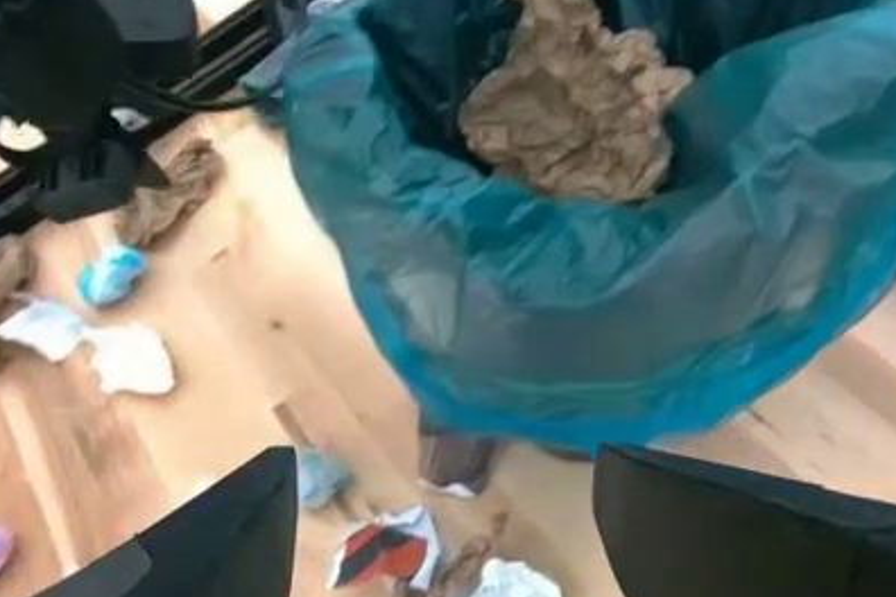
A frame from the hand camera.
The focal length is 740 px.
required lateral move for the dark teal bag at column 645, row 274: right
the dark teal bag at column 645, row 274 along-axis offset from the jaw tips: 12.5cm
